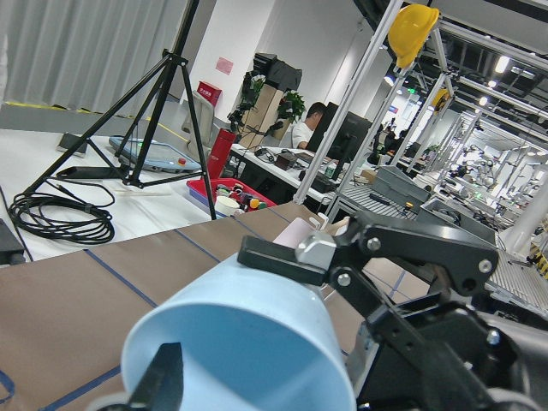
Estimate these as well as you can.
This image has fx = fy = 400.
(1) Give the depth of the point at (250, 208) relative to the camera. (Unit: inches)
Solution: The point at (250, 208) sits about 57.4 in away.
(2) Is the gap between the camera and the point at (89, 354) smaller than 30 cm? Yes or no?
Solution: No.
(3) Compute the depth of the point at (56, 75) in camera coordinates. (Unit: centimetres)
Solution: 366.9 cm.
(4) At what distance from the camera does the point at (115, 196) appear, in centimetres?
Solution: 110.7 cm from the camera.
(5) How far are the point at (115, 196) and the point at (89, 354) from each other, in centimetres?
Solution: Somewhere around 66.7 cm.
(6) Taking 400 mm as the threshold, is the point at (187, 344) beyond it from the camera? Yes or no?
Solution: No.
